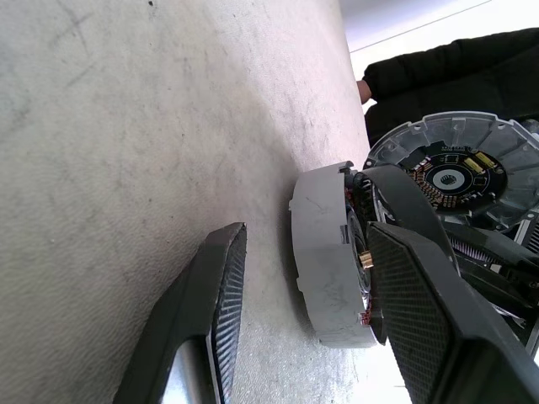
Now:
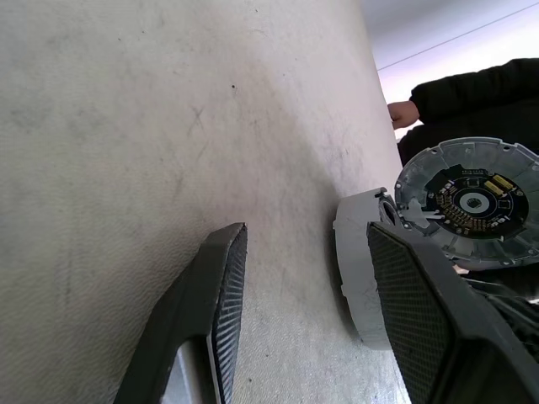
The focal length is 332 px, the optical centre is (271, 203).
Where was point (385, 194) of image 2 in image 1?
[351, 168]
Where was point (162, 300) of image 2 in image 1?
on the gripper
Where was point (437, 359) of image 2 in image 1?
on the gripper
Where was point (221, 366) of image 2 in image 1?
on the gripper
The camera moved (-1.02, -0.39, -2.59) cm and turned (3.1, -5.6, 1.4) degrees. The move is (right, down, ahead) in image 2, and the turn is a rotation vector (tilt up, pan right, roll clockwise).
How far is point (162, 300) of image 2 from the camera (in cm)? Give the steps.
Match in image 1: it moves with the camera, so can't triangulate
Estimated depth ≈ 7.5 cm
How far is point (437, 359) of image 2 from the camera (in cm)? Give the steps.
Match in image 1: it moves with the camera, so can't triangulate
Estimated depth ≈ 6.1 cm
